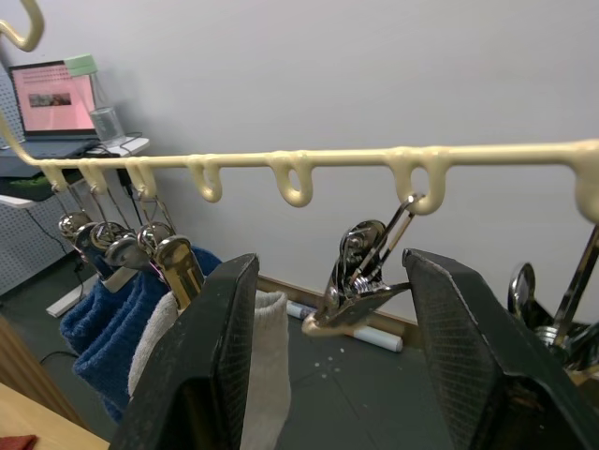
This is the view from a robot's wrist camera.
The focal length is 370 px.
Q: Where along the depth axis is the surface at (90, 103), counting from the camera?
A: 0.993 m or so.
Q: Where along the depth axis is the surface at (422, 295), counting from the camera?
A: 0.092 m or so.
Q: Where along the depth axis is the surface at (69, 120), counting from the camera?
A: 1.039 m or so.
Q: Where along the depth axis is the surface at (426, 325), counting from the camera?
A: 0.089 m or so.
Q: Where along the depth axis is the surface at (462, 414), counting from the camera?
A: 0.068 m or so.
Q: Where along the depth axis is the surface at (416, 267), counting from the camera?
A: 0.096 m or so.
